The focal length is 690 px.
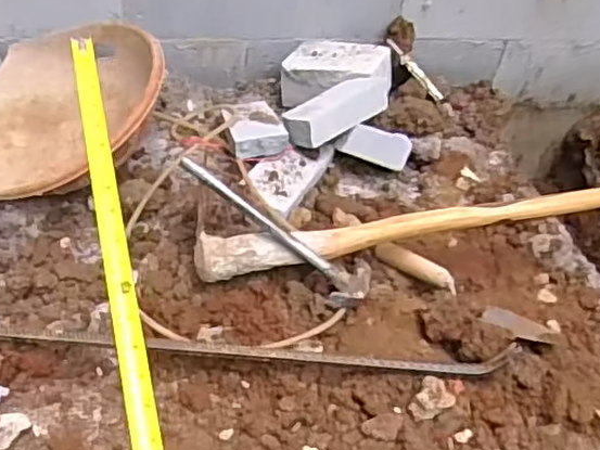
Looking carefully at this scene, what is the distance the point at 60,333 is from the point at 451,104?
0.984m

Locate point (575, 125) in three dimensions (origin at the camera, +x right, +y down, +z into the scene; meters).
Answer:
(0.688, -0.251, 1.803)

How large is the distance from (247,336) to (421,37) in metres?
0.890

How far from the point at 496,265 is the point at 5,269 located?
80.2 cm

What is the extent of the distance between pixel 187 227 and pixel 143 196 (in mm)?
91

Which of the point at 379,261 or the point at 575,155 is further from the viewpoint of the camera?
the point at 575,155

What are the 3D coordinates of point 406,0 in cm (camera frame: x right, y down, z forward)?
(22.5, -47.9, 149.1)

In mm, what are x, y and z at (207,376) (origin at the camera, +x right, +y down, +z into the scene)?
(-127, 209, 940)

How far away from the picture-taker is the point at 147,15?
141.0 cm

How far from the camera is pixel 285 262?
101.9cm

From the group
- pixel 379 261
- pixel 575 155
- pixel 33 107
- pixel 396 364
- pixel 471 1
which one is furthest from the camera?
pixel 575 155

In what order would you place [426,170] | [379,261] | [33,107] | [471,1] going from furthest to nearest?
[471,1] > [426,170] > [33,107] > [379,261]

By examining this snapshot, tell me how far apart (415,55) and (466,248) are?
544mm

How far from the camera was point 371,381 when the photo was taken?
36.42 inches

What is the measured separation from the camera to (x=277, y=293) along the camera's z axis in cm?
103.0

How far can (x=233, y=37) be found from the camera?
1489 mm

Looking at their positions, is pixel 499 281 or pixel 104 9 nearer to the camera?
pixel 499 281

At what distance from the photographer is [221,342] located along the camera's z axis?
95.5 cm

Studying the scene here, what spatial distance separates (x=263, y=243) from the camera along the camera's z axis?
1.003m

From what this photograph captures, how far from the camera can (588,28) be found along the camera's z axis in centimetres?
164.2

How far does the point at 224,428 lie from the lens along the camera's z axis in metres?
0.886

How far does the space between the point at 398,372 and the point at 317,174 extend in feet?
1.540

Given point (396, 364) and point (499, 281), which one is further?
point (499, 281)
